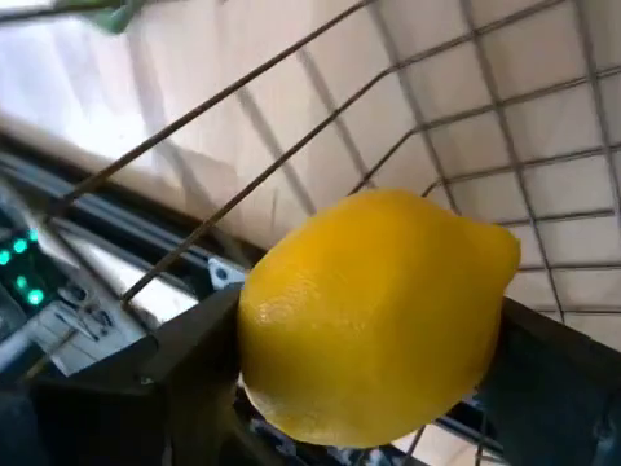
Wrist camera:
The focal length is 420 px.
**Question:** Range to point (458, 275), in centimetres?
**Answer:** 7.8 cm

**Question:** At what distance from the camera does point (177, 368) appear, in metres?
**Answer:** 0.069 m

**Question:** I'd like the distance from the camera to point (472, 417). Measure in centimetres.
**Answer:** 25.5 cm

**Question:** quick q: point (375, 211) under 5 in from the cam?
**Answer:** yes

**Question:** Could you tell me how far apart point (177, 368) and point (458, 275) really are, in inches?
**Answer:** 2.1 in

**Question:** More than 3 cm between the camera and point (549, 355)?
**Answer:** yes

